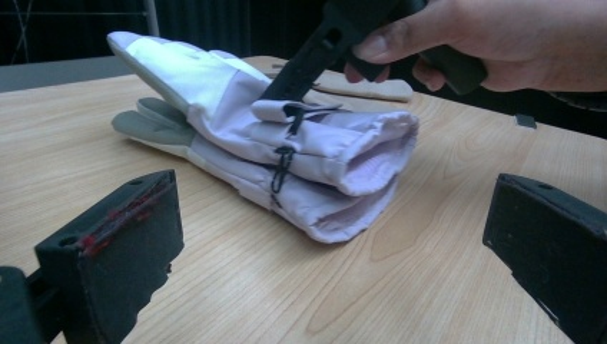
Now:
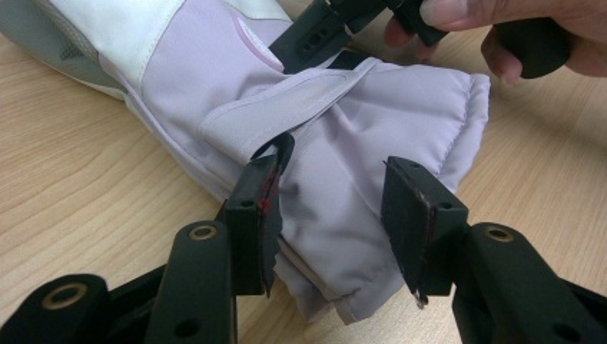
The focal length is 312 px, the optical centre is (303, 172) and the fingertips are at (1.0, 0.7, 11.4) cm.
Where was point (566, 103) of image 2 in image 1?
[514, 153]
